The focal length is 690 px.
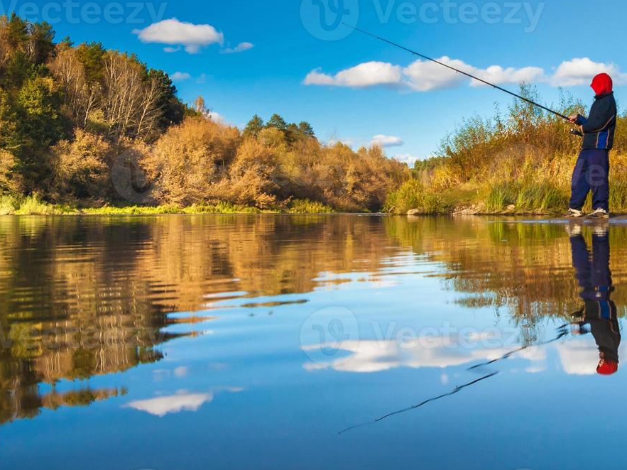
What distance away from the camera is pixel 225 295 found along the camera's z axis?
539 centimetres

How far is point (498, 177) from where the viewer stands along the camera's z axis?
71.1 ft

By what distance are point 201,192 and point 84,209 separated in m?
7.07

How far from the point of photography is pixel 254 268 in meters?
7.55

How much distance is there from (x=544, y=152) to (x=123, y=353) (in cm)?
2015

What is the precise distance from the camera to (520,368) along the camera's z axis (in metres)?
2.81

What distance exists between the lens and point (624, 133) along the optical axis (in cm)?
1960

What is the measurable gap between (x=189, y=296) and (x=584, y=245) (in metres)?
5.80

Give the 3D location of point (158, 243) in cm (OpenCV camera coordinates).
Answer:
(-257, 14, 1194)

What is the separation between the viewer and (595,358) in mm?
2939

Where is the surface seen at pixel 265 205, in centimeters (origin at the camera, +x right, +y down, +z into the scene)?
(-322, -203, 4741)

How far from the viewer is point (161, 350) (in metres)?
3.41

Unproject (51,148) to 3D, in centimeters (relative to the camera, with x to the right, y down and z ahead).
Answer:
(-1622, -543, 4462)

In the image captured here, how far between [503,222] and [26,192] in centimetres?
3345

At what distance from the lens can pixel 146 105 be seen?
55932 mm

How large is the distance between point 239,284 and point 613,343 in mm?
3553

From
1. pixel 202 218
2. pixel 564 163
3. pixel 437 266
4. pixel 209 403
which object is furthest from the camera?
pixel 202 218

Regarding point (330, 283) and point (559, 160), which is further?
point (559, 160)

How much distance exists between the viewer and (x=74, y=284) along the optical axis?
19.8ft

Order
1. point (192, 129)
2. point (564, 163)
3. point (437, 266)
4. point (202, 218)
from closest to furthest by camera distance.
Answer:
point (437, 266), point (564, 163), point (202, 218), point (192, 129)

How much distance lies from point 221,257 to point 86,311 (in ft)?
14.7

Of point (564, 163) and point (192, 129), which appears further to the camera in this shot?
point (192, 129)

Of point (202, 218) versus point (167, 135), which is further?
point (167, 135)
